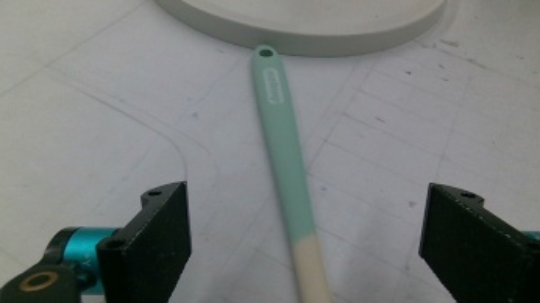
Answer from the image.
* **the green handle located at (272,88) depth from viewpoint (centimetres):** 15
